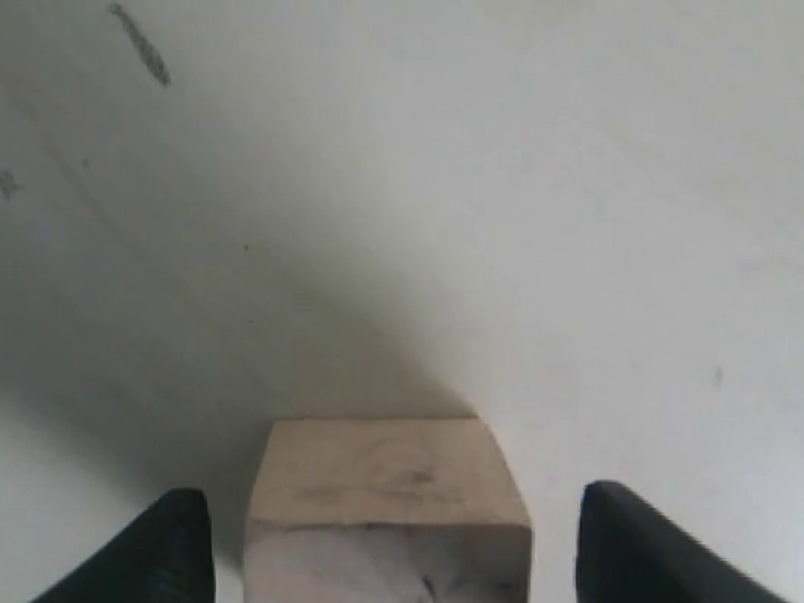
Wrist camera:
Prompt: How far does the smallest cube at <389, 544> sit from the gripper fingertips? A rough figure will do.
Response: Approx. 2 cm

